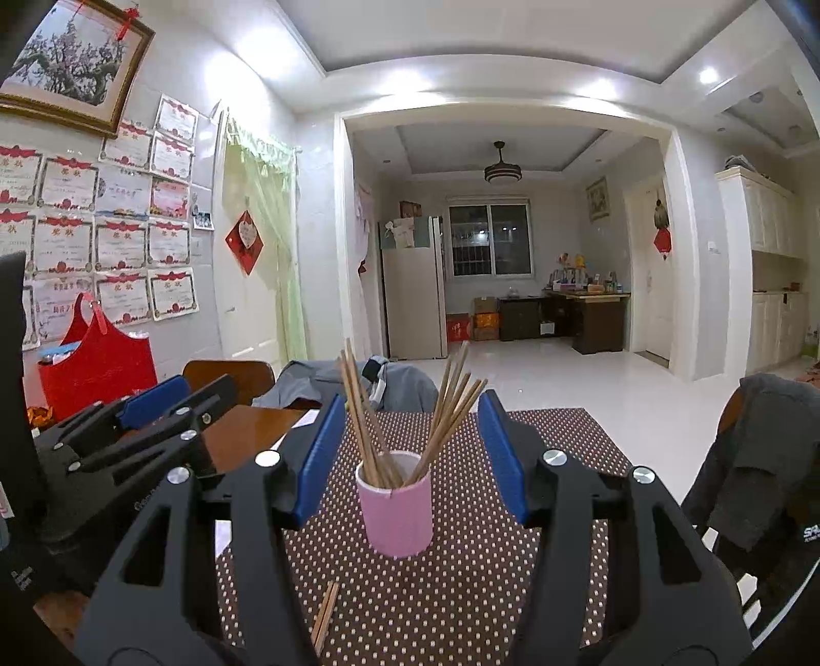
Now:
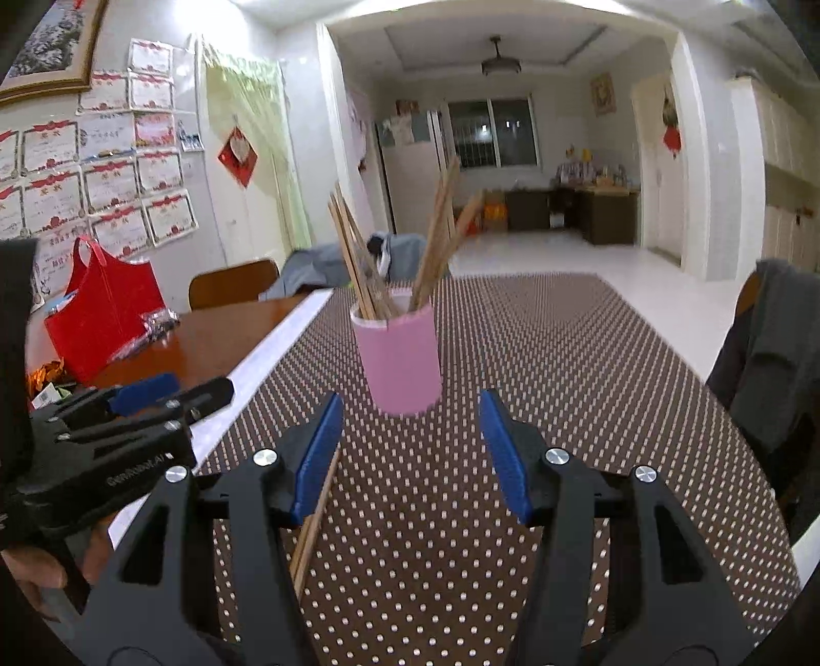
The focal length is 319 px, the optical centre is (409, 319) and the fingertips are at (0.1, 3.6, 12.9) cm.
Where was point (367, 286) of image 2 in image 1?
[371, 448]
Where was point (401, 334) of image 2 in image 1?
[403, 498]
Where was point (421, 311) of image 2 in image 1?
[421, 480]
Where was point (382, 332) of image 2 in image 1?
[385, 496]
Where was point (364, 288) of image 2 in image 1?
[368, 450]
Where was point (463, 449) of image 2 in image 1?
[450, 590]
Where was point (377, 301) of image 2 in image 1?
[379, 460]
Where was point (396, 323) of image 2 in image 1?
[399, 491]
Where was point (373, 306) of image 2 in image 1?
[376, 466]
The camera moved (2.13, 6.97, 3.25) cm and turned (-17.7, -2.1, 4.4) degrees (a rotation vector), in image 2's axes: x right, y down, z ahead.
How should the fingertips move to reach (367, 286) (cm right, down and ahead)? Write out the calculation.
Same point in image 1: (371, 448)
Lens distortion: too large to triangulate
Estimated depth ≈ 31.4 cm
Right of the camera = (x − centre x) × depth ÷ focal length = (367 − 409) × 31.4 ÷ 319 = -4.1 cm
Down from the camera = (y − centre y) × depth ÷ focal length = (286 − 319) × 31.4 ÷ 319 = -3.2 cm
Offset = (right, down, depth) − fingertips = (-4.1, -3.2, 31.4) − (0.1, 3.6, 12.9) = (-4.2, -6.8, 18.5) cm
Between the fingers? no
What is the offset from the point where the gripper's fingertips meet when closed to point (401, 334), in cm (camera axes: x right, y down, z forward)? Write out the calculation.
Same point in image 1: (403, 498)
Lens distortion: too large to triangulate
Estimated depth ≈ 28.5 cm
Right of the camera = (x − centre x) × depth ÷ focal length = (401 − 409) × 28.5 ÷ 319 = -0.7 cm
Down from the camera = (y − centre y) × depth ÷ focal length = (334 − 319) × 28.5 ÷ 319 = 1.3 cm
Offset = (right, down, depth) − fingertips = (-0.7, 1.3, 28.5) − (0.1, 3.6, 12.9) = (-0.8, -2.3, 15.6) cm
Between the fingers? no
